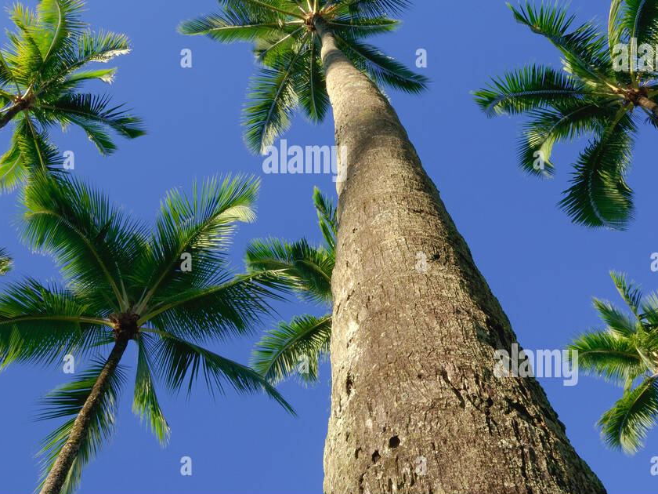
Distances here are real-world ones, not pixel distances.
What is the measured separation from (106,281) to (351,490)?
24.8 ft

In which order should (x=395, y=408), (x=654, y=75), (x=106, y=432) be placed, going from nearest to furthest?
(x=395, y=408), (x=106, y=432), (x=654, y=75)

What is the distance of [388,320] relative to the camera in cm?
250

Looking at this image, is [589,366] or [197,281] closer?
[197,281]

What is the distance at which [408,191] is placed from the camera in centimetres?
352

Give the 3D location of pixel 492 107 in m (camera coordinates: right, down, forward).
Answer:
(3.73, -3.19, 12.01)

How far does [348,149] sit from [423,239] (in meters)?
1.67

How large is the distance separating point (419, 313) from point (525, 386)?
52 centimetres

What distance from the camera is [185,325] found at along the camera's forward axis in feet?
29.4

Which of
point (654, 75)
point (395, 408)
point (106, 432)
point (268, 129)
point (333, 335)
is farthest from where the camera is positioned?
point (268, 129)

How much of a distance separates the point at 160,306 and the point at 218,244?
1.40 m

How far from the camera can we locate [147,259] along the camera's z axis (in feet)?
28.1

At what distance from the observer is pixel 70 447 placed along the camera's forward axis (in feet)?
22.6

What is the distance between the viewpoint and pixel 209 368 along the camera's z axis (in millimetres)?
8741

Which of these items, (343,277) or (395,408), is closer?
(395,408)

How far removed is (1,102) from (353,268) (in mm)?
11325

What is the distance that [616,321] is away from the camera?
601 inches

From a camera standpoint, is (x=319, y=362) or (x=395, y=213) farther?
(x=319, y=362)

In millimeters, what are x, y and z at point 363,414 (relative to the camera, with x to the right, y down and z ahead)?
(129, 646, 2137)

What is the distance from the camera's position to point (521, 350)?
263cm

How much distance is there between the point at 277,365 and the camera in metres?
11.3

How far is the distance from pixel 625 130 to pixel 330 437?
1214 cm

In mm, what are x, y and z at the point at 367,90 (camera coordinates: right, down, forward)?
(417, -1695, 5606)
